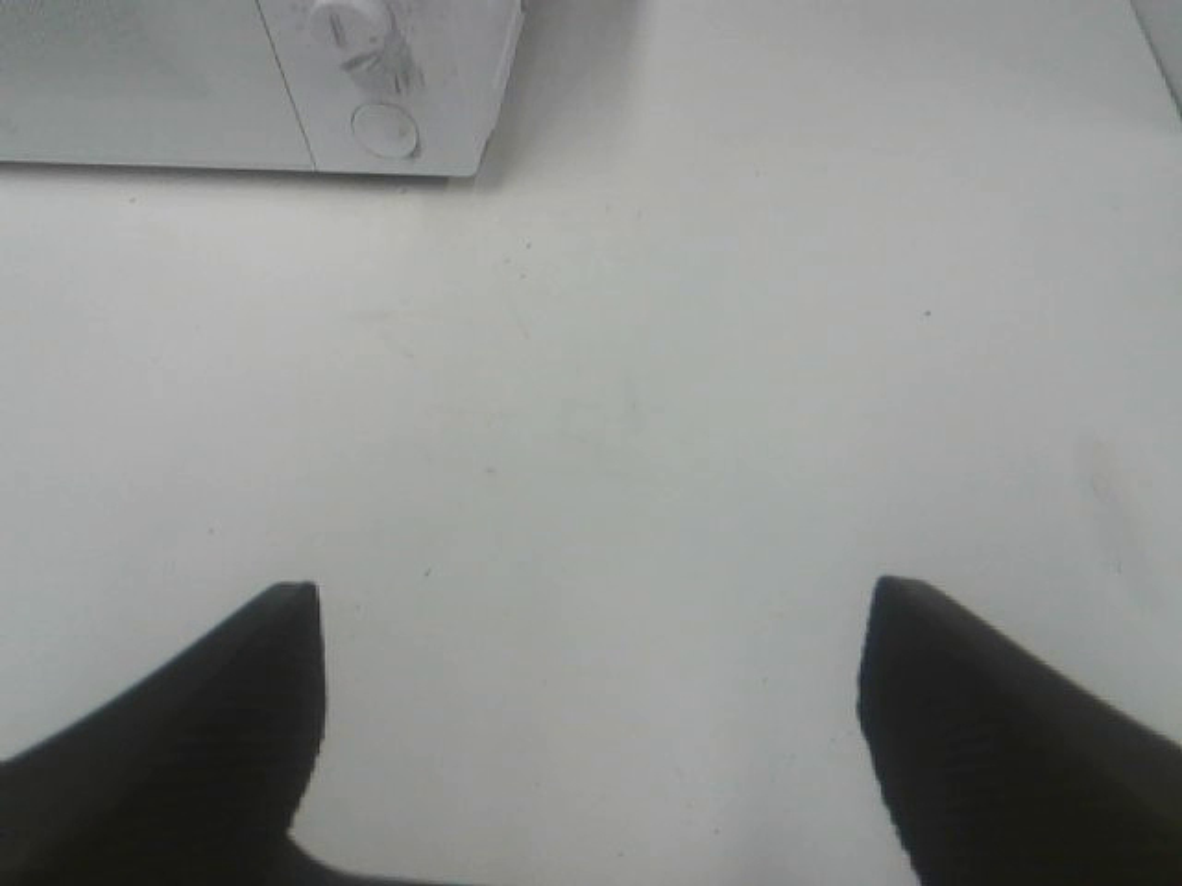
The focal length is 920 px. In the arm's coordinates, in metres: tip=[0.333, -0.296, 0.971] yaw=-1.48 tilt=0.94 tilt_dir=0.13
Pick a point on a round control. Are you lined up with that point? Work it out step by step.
Round control: at (383, 128)
Going straight down, the gripper lands at: (612, 873)
Error right in the image ≈ -0.112 m
Error up in the image ≈ 0.351 m
Image right, in the arm's axes = (cos(yaw), sin(yaw)) = (cos(-1.48), sin(-1.48)) = (0.091, -0.996)
Image up, in the arm's axes = (-sin(yaw), cos(yaw)) = (0.996, 0.091)
Move = error right * image right + error up * image up = -0.112 * (0.091, -0.996) + 0.351 * (0.996, 0.091) = (0.339, 0.143) m
New position = tip + move = (0.333, -0.296) + (0.339, 0.143) = (0.672, -0.153) m
Distance to move = sqrt(0.339^2 + 0.143^2) = 0.368 m
Lined up (within 0.02 m)? 0.368 >= 0.02, so no
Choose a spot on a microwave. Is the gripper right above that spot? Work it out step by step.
Microwave: at (388, 87)
Going straight down, the gripper lands at: (612, 873)
Error right in the image ≈ -0.103 m
Error up in the image ≈ 0.351 m
Image right, in the arm's axes = (cos(yaw), sin(yaw)) = (cos(-1.48), sin(-1.48)) = (0.091, -0.996)
Image up, in the arm's axes = (-sin(yaw), cos(yaw)) = (0.996, 0.091)
Move = error right * image right + error up * image up = -0.103 * (0.091, -0.996) + 0.351 * (0.996, 0.091) = (0.340, 0.135) m
New position = tip + move = (0.333, -0.296) + (0.340, 0.135) = (0.673, -0.161) m
Distance to move = sqrt(0.340^2 + 0.135^2) = 0.366 m
Lined up (within 0.02 m)? 0.366 >= 0.02, so no
